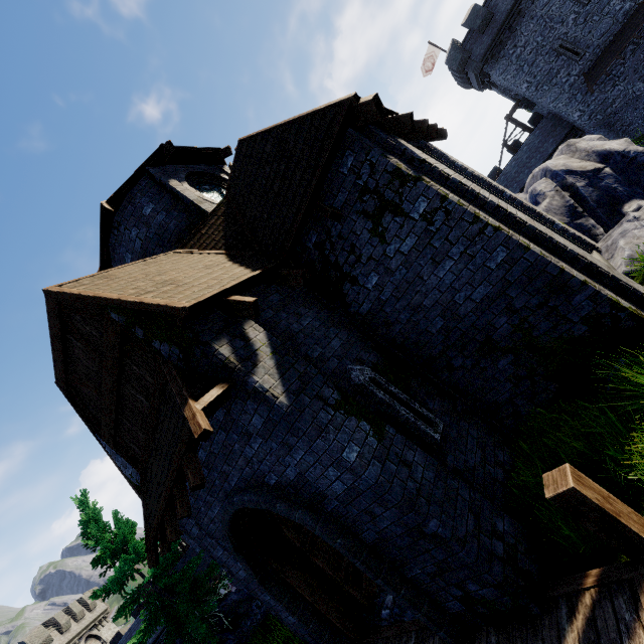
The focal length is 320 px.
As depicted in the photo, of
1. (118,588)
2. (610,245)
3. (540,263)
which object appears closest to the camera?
(540,263)

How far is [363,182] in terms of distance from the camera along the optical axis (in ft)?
18.5

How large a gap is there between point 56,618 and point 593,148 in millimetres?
52564

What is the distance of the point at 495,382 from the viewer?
609 cm

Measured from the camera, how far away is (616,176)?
9773 millimetres

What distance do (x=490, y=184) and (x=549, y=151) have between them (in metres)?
31.3

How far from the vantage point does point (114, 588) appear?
40.3 feet

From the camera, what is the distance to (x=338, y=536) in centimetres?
485

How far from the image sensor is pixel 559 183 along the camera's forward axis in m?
10.8

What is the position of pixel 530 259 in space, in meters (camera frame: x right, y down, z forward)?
(3.25, -0.98, 5.02)

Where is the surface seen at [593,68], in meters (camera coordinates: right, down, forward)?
(21.45, -20.02, 25.47)

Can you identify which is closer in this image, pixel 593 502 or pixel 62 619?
pixel 593 502

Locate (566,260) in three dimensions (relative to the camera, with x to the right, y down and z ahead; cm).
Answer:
(402, -102, 530)

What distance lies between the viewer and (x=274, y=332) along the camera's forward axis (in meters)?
5.65

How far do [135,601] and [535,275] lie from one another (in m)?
18.5

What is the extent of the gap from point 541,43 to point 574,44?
90.1 inches

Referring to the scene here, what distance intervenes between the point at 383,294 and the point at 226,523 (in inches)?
214

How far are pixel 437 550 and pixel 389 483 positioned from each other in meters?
1.07

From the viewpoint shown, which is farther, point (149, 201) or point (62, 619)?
point (62, 619)

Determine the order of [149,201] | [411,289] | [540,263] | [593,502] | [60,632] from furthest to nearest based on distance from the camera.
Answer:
[60,632]
[149,201]
[411,289]
[540,263]
[593,502]

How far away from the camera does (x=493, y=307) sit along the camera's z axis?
5555 mm

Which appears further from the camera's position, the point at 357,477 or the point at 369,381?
the point at 369,381

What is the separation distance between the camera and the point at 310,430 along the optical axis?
14.2 ft
